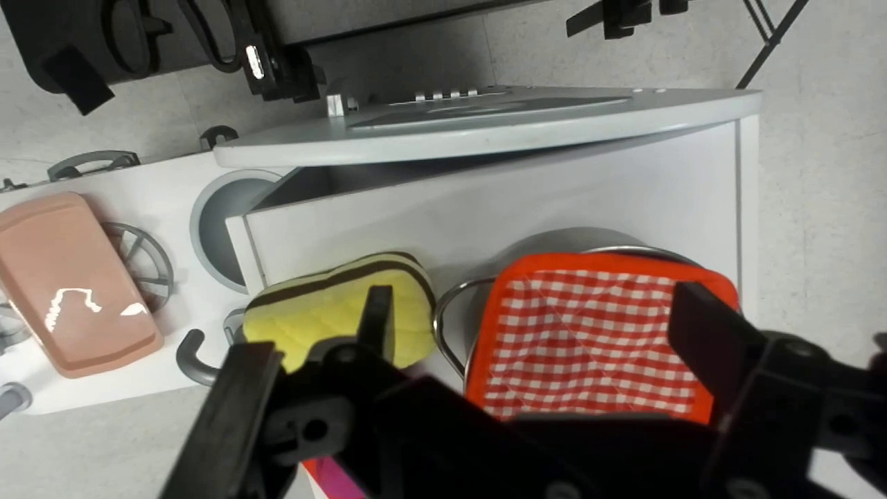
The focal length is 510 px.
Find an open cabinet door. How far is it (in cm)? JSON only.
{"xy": [499, 138], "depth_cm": 18.8}
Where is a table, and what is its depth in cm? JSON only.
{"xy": [485, 215], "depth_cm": 24.9}
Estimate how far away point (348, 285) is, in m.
0.217
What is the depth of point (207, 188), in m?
0.637
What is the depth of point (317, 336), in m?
0.214
